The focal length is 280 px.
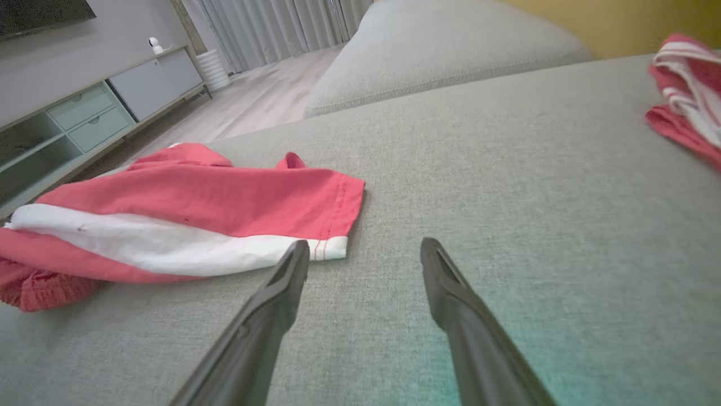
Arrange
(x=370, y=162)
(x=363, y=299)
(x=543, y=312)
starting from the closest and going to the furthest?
(x=543, y=312), (x=363, y=299), (x=370, y=162)

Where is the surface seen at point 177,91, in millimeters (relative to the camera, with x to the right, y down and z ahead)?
(-1575, -1157, 2339)

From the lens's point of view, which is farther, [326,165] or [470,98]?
[470,98]

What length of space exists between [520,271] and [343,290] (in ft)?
0.284

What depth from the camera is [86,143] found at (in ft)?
5.465

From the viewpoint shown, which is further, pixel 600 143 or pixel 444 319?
pixel 600 143

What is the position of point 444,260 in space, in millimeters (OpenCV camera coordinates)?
(27, 11, 91)

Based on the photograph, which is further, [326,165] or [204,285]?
[326,165]

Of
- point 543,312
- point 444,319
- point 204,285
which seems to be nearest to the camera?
point 444,319

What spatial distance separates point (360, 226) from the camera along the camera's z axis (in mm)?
174

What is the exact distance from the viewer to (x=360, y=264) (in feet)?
0.505

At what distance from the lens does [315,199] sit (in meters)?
0.186

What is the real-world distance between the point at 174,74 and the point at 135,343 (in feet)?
9.642

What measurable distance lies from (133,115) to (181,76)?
0.674 metres

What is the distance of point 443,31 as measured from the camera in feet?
1.958

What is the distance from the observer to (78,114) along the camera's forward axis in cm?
162.3

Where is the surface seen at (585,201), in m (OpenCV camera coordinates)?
(0.121, -0.013, 0.147)

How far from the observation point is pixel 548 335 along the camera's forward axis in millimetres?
109

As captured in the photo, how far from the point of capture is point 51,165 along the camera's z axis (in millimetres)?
1551

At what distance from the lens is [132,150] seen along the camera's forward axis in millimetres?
2045

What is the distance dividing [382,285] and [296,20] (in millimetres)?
3873

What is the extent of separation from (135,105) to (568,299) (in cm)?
268.9

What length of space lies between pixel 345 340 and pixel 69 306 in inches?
8.97
